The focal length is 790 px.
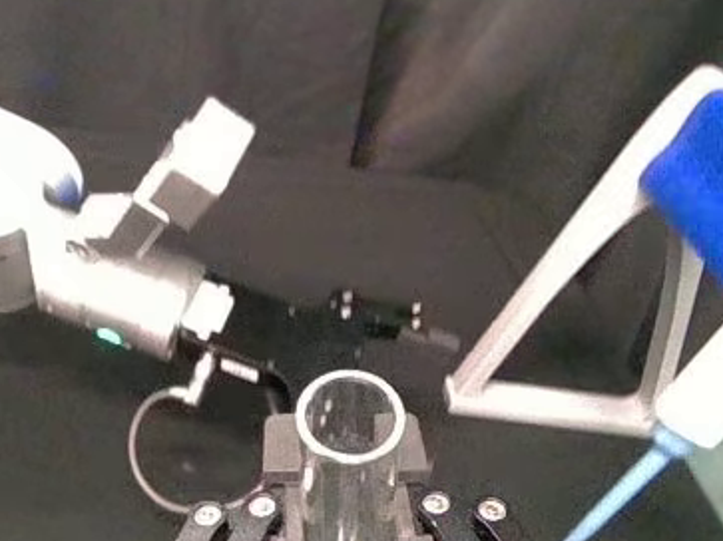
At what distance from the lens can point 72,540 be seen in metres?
0.432

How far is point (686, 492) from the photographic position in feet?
1.935

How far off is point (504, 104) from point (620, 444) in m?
0.388

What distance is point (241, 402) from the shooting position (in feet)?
1.781

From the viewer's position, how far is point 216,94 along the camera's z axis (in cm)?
80.9

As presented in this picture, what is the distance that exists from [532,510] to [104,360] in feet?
0.998

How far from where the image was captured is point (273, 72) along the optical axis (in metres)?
0.800

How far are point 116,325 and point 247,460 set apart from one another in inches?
5.54

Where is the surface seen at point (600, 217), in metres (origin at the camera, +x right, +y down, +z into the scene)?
(0.147, -0.034, 0.500)

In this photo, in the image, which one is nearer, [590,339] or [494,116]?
[590,339]

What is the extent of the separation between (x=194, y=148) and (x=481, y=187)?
62.3 centimetres

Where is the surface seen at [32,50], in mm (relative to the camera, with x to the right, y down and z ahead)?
(-340, -227, 766)

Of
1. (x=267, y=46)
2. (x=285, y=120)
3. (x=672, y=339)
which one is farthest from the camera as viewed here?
(x=285, y=120)

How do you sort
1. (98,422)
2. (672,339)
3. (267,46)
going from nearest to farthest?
(98,422), (672,339), (267,46)

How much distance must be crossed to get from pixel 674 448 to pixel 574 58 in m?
0.543

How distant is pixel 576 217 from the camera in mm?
514

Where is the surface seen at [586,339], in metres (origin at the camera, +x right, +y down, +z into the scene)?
(0.193, 0.058, 0.709)

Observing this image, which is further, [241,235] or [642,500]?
[241,235]

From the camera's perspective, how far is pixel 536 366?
66.4cm

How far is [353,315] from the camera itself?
1.480 feet

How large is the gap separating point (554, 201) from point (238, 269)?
1.355 ft

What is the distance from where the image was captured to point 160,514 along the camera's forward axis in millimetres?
460
